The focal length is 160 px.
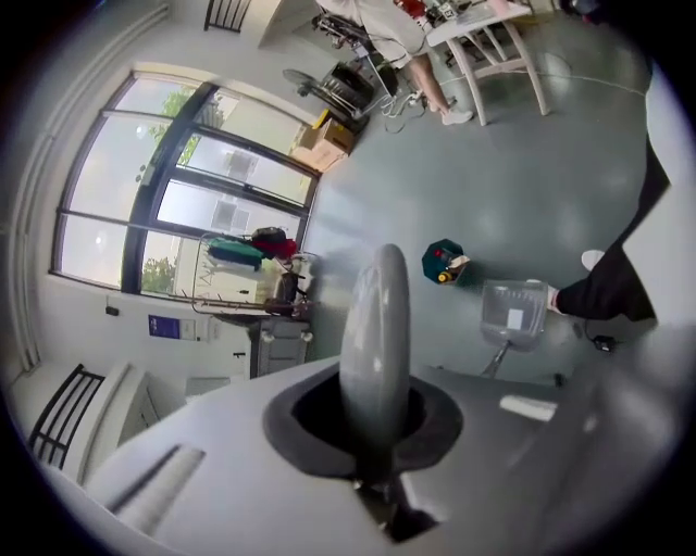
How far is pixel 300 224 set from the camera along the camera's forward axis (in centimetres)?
263.0

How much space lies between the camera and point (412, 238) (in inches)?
46.37

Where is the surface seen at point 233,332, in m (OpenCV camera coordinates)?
(-1.619, 0.768, 1.924)

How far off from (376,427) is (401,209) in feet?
4.73

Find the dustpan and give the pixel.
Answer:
(513, 313)

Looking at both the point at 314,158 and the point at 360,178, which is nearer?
the point at 360,178

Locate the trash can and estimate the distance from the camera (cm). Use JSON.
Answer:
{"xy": [444, 261], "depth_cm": 81.7}

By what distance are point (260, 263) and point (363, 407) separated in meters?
2.13

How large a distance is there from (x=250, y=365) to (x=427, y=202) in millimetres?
2641

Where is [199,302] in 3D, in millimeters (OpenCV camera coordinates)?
(-1789, 298, 1532)

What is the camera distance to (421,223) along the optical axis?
1133mm

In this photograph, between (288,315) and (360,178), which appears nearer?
(360,178)

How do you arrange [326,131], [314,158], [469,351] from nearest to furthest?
[469,351] < [326,131] < [314,158]

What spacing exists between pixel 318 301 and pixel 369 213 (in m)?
1.23

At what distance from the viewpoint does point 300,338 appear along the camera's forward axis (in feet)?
6.86

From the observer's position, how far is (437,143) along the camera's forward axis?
105.8 cm

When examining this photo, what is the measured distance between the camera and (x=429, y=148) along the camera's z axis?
1.12 metres

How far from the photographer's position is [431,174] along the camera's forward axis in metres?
1.10

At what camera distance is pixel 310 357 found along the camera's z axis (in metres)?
2.04
